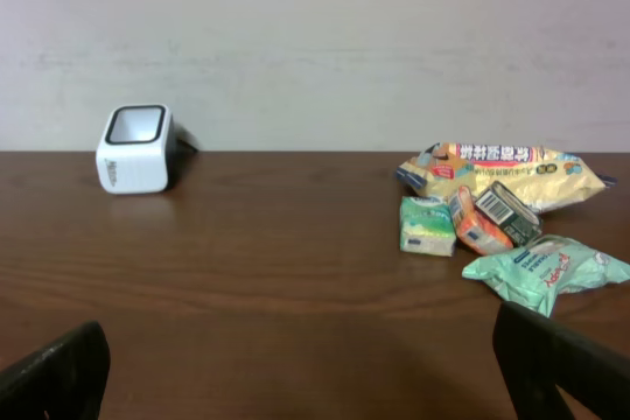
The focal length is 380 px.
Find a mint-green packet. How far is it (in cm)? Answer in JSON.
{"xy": [427, 228], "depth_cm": 38.2}
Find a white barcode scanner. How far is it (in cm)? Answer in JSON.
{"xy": [137, 144], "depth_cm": 47.8}
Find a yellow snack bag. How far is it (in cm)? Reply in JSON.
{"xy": [546, 175], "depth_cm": 40.5}
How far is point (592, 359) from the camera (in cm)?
6.4
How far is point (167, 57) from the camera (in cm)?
54.9
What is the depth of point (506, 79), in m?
0.537
